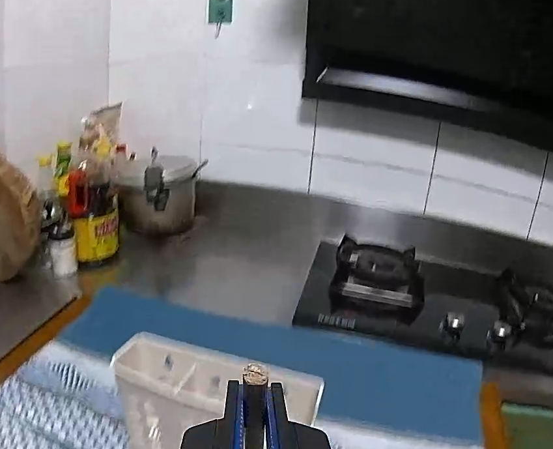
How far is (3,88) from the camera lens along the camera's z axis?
74.7 cm

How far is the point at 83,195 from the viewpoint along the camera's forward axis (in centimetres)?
82.1

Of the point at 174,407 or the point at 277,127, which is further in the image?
the point at 277,127

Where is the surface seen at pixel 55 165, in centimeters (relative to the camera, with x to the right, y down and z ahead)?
(-54.5, -16.8, 89.4)

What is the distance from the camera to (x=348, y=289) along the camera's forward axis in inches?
33.13

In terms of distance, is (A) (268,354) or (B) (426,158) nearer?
(A) (268,354)

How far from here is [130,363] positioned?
36.4 centimetres

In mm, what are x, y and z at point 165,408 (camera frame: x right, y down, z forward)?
(-99, 163, 322)

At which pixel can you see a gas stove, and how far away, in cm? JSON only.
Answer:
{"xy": [439, 300], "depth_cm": 85.0}

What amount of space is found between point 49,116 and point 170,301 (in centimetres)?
62.1

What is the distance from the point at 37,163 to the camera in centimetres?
90.1

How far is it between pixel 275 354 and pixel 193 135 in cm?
77.3

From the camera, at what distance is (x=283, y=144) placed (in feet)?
3.616

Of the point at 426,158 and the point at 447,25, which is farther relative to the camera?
the point at 426,158

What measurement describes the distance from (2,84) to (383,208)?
1018 millimetres

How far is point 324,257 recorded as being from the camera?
1010mm

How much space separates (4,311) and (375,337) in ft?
2.376

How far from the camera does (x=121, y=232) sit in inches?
41.24
